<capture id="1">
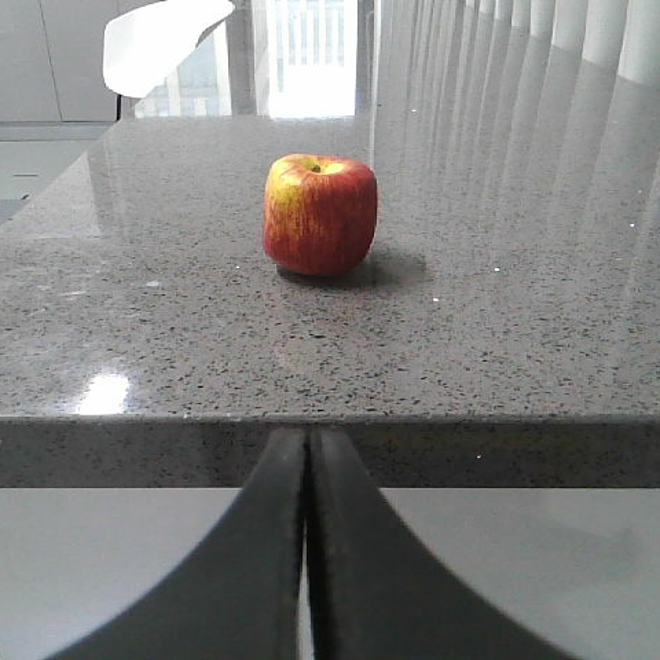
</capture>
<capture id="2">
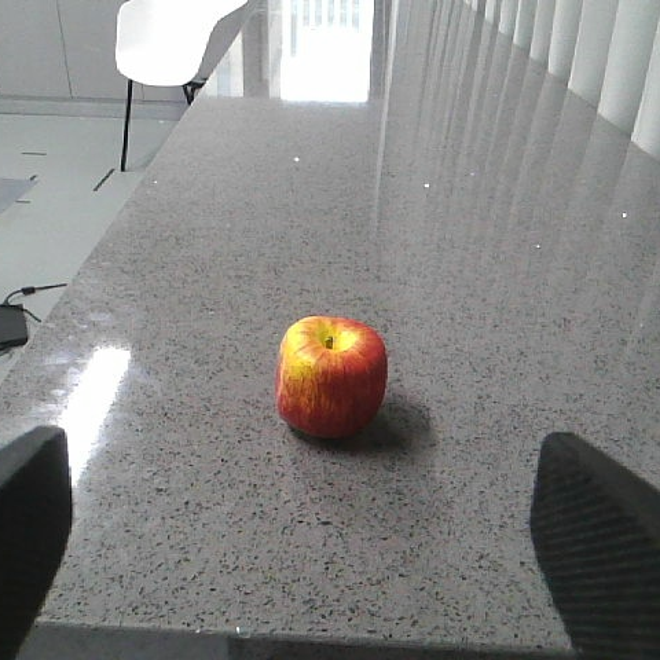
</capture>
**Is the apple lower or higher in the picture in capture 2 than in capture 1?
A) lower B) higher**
A) lower

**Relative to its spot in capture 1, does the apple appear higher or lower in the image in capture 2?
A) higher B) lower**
B) lower

